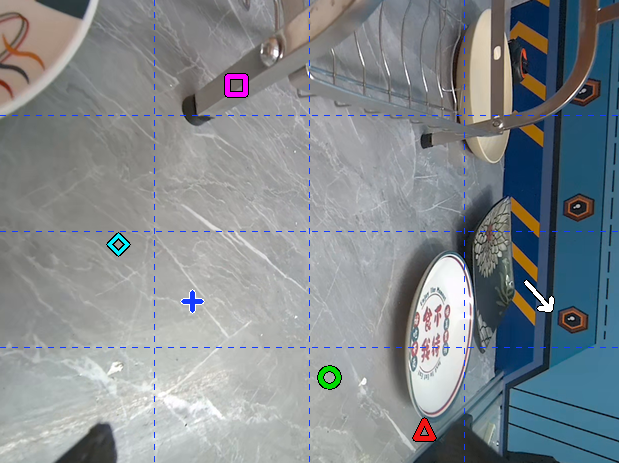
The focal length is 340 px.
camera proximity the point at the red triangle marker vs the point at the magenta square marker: the point at the magenta square marker
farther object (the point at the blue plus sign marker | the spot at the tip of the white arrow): the spot at the tip of the white arrow
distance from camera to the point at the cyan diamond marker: 16.9 centimetres
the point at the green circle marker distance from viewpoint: 30.3 centimetres
